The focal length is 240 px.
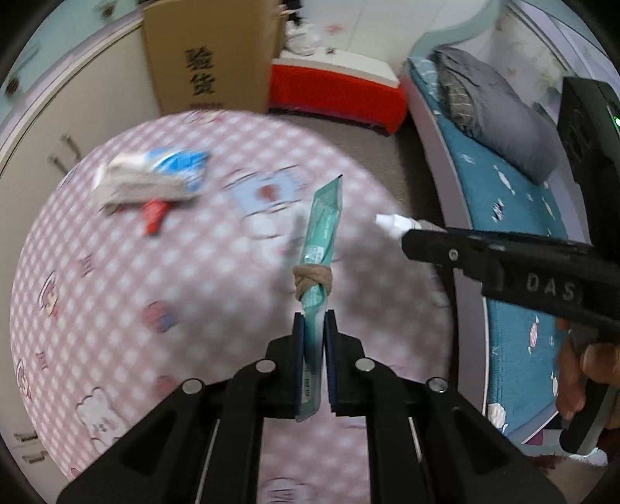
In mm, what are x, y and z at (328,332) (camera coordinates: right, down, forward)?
(7, 31, 99)

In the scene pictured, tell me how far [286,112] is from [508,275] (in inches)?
58.53

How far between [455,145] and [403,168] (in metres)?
0.462

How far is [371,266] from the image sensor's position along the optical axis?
215 millimetres

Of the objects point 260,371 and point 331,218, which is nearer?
point 260,371

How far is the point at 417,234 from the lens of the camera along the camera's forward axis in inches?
4.94

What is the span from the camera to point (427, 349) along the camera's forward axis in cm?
19.7

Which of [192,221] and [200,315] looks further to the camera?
[192,221]

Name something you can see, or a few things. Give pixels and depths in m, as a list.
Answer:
- round desk [116, 291]: 0.164 m
- flat teal sachet [323, 229]: 0.135 m

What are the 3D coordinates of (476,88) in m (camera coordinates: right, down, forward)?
(0.776, -0.807, 0.697)

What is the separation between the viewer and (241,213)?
21.0cm

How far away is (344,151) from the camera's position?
1.205 meters

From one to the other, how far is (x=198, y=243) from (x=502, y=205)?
1067mm

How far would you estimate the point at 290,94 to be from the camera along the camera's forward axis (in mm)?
1044

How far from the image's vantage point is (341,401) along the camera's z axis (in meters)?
0.062

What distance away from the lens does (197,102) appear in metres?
0.734

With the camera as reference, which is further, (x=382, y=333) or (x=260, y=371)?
(x=382, y=333)

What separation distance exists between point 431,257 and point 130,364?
0.243 m
